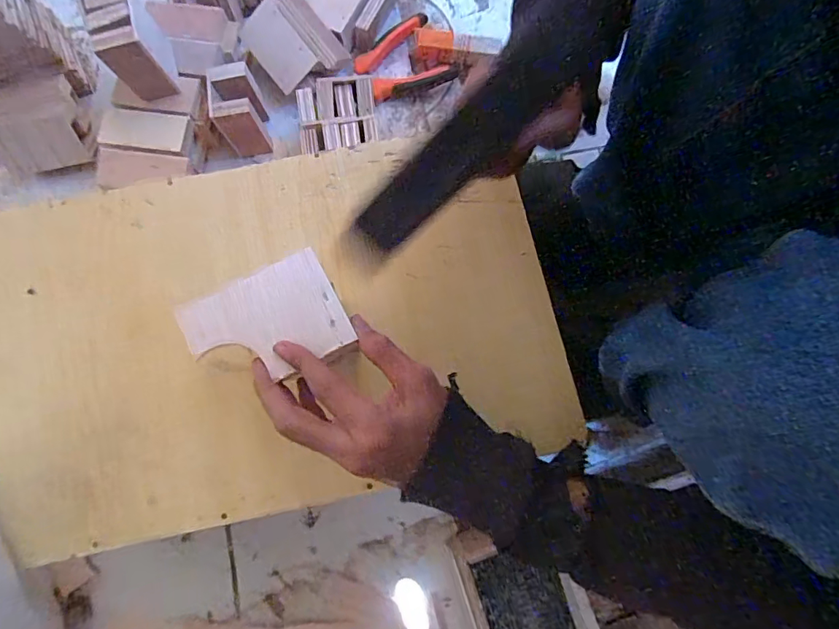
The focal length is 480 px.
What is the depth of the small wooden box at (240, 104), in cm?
55.3
